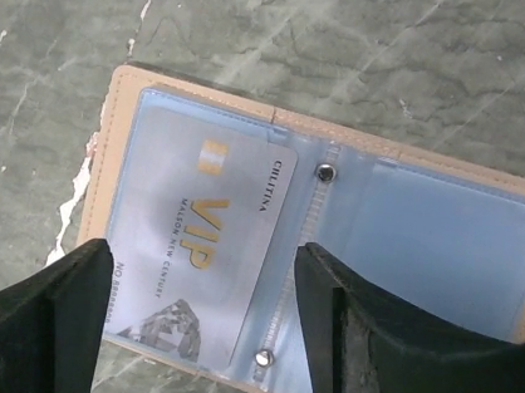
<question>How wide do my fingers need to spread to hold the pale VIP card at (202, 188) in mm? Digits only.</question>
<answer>56</answer>
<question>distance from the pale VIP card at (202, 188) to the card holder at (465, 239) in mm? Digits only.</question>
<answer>87</answer>
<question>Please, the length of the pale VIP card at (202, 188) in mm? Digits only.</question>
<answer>85</answer>
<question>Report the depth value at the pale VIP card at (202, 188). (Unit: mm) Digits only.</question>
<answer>169</answer>
